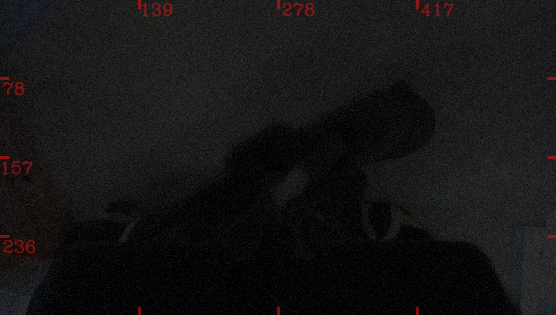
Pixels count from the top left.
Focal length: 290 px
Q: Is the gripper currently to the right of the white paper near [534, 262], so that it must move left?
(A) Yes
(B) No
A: (B) No
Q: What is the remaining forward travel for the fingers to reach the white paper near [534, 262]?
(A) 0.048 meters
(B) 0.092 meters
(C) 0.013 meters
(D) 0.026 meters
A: (D) 0.026 meters
